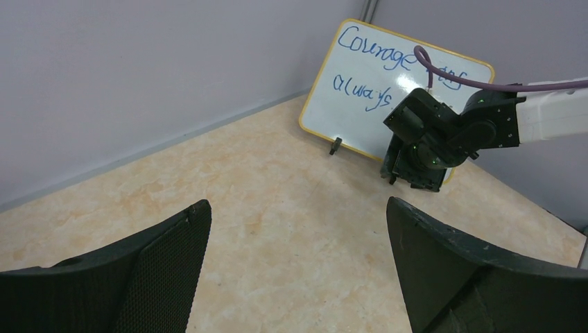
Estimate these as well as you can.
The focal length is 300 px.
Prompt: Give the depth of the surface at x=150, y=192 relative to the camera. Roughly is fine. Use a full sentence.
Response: In this image, the depth of the surface at x=150, y=192 is roughly 53 cm.

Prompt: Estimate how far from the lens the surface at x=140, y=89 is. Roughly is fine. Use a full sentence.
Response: From the lens, the surface at x=140, y=89 is about 54 cm away.

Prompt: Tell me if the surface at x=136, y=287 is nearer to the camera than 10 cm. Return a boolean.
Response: true

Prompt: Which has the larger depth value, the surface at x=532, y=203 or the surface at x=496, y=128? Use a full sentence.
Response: Of the surface at x=532, y=203 and the surface at x=496, y=128, the one farther from the camera is the surface at x=532, y=203.

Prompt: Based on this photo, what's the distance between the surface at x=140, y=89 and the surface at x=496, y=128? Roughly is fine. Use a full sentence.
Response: Taking depth into account, the surface at x=140, y=89 and the surface at x=496, y=128 are 56 cm apart.

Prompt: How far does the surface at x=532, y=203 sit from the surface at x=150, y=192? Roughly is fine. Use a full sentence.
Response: Taking depth into account, the surface at x=150, y=192 and the surface at x=532, y=203 are 82 cm apart.

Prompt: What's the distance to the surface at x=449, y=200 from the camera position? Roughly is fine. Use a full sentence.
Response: The distance between the lens and the surface at x=449, y=200 is 64 cm.

